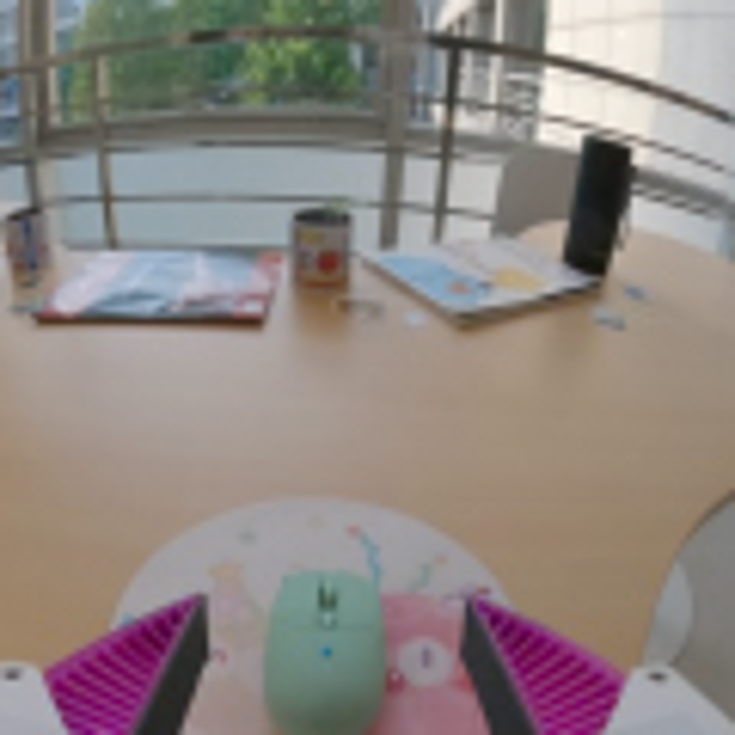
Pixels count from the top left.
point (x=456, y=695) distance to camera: 234mm
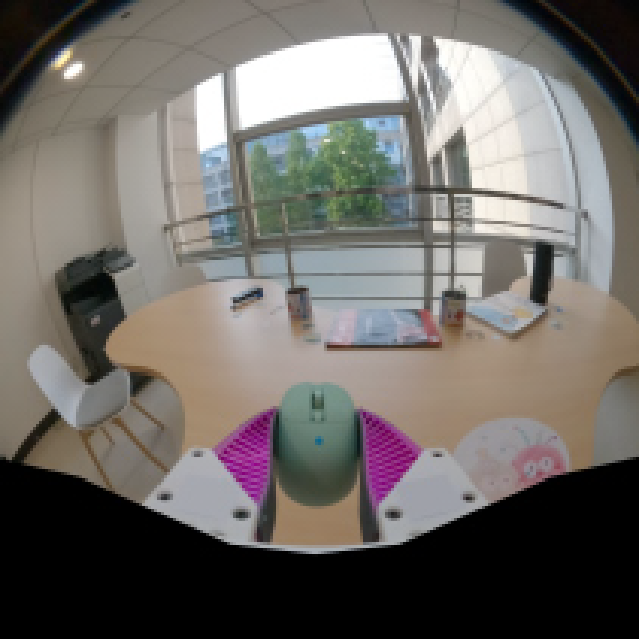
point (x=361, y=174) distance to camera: 1803mm
